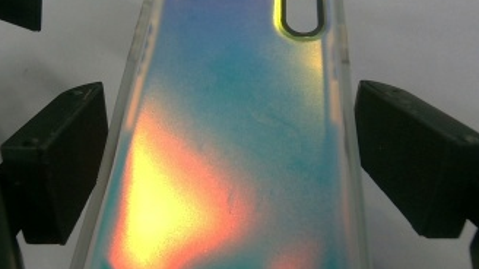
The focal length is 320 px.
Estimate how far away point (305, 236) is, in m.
0.071
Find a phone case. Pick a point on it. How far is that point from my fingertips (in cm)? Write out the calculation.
Where the fingertips would meet: pixel (232, 125), depth: about 11.2 cm
Phone case: pixel (227, 199), depth: about 7.7 cm
Forward = object depth - fingertip depth = 7.7 - 11.2 = -3.5 cm
Right of the fingertips: about -0.4 cm
Down from the fingertips: about 1.6 cm
Straight-line distance = sqrt(forward^2 + right^2 + down^2) = sqrt((-3.5)^2 + (-0.4)^2 + 1.6^2) = 3.9 cm
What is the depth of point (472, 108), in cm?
13.7
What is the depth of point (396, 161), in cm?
8.2
